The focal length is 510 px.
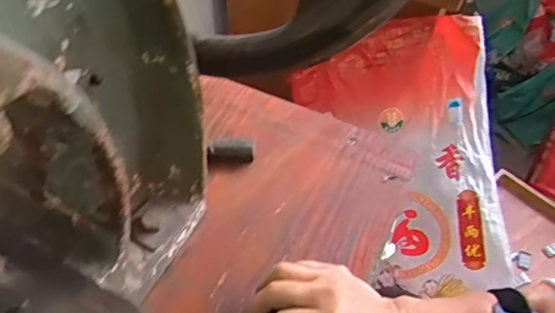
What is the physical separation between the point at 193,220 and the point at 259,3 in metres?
0.62

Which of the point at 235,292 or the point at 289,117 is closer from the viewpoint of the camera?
the point at 235,292

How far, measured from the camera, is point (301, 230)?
46.3cm

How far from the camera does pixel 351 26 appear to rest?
1.107 feet

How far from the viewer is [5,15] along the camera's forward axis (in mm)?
271

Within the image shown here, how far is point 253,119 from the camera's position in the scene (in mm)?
556

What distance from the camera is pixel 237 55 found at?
1.333 ft

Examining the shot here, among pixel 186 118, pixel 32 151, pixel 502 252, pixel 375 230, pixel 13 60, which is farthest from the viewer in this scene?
pixel 502 252

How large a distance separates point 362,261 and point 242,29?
72.2 centimetres

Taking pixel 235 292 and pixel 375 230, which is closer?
pixel 235 292

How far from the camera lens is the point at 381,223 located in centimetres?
48.1

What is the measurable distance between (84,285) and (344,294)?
18.1cm

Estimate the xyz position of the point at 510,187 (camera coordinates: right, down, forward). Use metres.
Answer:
(0.536, 0.071, 1.167)

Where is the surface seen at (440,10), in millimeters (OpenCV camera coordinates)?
(261, -232, 810)

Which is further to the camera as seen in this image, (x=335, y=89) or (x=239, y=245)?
(x=335, y=89)

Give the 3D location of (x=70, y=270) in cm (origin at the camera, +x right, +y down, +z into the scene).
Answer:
(-13.9, 7.6, 34.0)

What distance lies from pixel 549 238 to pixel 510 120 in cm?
62.4

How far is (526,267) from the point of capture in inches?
41.96

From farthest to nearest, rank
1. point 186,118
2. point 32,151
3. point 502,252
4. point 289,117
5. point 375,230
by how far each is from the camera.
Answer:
point 502,252, point 289,117, point 375,230, point 186,118, point 32,151

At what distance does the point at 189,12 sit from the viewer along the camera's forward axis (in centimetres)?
110.4

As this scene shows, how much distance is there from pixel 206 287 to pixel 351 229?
14.3 centimetres

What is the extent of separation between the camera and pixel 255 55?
0.40 metres

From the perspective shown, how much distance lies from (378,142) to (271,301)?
23.7 cm
